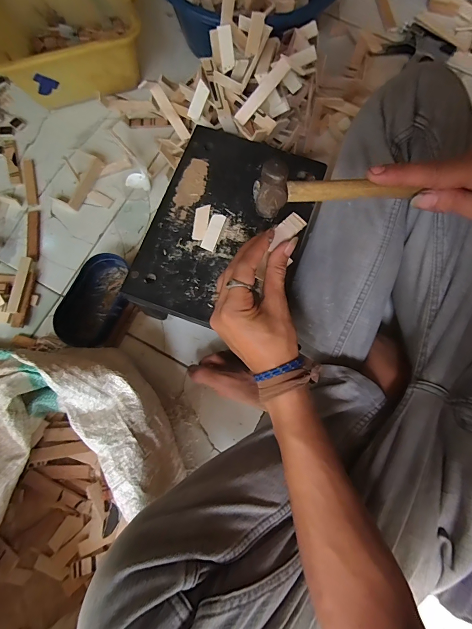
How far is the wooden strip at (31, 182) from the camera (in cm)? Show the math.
Edge pixels: (27, 159), (33, 206)
Physical span ≈ 9.0 cm
Apparent span = √((33 − 27)² + (206 − 159)²) = 47 px
Focal length ≈ 320 px
Distance = focal length × physical span ÷ apparent span = 320 × 9.0 ÷ 47 = 61.3 cm
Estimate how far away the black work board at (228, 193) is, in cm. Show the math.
Edge pixels: (264, 145), (183, 319)
Physical span ≈ 26.9 cm
Apparent span = √((264 − 183)² + (319 − 145)²) = 192 px
Distance = focal length × physical span ÷ apparent span = 320 × 26.9 ÷ 192 = 44.8 cm
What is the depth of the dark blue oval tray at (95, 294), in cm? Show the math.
Edge pixels: (121, 257), (67, 345)
Physical span ≈ 17.0 cm
Apparent span = √((121 − 67)² + (345 − 257)²) = 103 px
Distance = focal length × physical span ÷ apparent span = 320 × 17.0 ÷ 103 = 52.8 cm
